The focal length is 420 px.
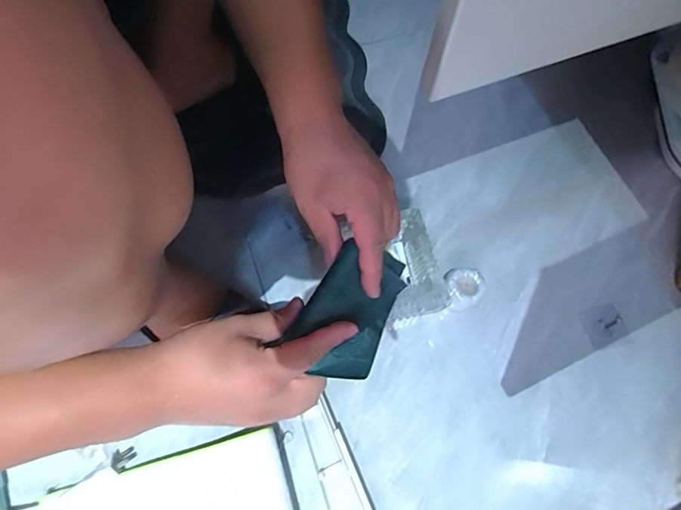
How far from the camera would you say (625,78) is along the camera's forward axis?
70.6 centimetres

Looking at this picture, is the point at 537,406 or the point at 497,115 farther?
the point at 497,115

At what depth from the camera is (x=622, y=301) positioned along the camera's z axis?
584 millimetres

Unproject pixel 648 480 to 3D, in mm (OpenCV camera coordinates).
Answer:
(359, 263, 491)

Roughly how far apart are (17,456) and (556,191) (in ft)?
2.340

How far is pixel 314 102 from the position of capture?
34.0 centimetres

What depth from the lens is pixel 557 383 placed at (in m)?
0.539

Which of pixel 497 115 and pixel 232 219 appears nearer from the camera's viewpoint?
pixel 232 219

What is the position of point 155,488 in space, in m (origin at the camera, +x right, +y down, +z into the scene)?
(-0.208, 0.263, 0.474)

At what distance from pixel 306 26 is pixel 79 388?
31.0cm

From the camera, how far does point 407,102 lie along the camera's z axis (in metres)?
0.730

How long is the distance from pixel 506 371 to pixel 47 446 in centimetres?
49.1

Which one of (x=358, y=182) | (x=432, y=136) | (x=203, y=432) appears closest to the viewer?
(x=358, y=182)

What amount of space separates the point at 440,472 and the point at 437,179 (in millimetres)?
415

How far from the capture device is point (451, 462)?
1.654ft

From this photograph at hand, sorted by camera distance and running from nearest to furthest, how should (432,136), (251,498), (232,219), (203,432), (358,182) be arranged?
1. (358,182)
2. (251,498)
3. (203,432)
4. (232,219)
5. (432,136)

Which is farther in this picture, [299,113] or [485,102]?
[485,102]

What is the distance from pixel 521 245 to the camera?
625 mm

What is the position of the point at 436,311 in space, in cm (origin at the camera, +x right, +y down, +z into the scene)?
(12.9, 7.7, 56.6)

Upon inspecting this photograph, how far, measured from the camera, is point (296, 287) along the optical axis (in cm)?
58.2

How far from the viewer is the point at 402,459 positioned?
0.506m

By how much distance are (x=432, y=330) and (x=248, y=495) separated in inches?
11.68

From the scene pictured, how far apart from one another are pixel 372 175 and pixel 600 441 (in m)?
0.445
